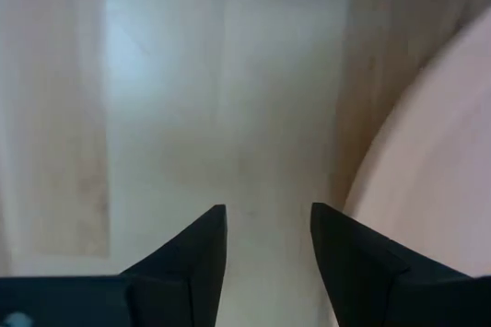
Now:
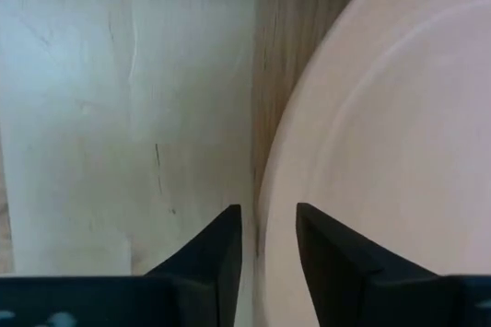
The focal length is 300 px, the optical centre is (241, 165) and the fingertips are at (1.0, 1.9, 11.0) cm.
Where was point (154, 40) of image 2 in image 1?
[243, 46]
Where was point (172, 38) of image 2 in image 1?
[261, 44]
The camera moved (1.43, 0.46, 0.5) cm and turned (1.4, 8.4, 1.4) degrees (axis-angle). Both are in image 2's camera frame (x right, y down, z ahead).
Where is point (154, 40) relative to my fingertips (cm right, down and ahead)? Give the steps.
In image 1: (243, 46)
Lens distortion: small
Corrected for the turn = (243, 46) rotated by (-1.4, -8.4, -1.4) degrees = (196, 54)
Shift in x = 196 - 154 = 42 px
Pixels from centre = 196 - 241 = -45 px
Depth = (focal length · move right - pixels from centre · move ahead) / shift = (300 · 1.43 - (-45) · 0.5) / 42 = (429 - (-22.5)) / 42 = 451.5 / 42 = 10.8 cm
Right of the camera = (x - centre x) · depth / focal length = (154 - 241) · 10.8 / 300 = -3.1 cm
Down from the camera = (y - centre y) · depth / focal length = (40 - 165) · 10.8 / 300 = -4.5 cm
Offset = (right, down, depth) - fingertips = (-3.1, -4.5, 10.8) - (1.0, 1.9, 11.0) = (-4.1, -6.4, -0.2) cm
Between the fingers? no
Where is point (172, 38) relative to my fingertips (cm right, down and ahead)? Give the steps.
In image 1: (261, 44)
Lens distortion: small
Corrected for the turn = (261, 44) rotated by (-1.4, -8.4, -1.4) degrees = (214, 52)
Shift in x = 214 - 172 = 42 px
Pixels from centre = 214 - 241 = -27 px
Depth = (focal length · move right - pixels from centre · move ahead) / shift = (300 · 1.43 - (-27) · 0.5) / 42 = (429 - (-13.5)) / 42 = 442.5 / 42 = 10.5 cm
Right of the camera = (x - centre x) · depth / focal length = (172 - 241) · 10.5 / 300 = -2.4 cm
Down from the camera = (y - centre y) · depth / focal length = (38 - 165) · 10.5 / 300 = -4.4 cm
Offset = (right, down, depth) - fingertips = (-2.4, -4.4, 10.5) - (1.0, 1.9, 11.0) = (-3.4, -6.3, -0.5) cm
Between the fingers? no
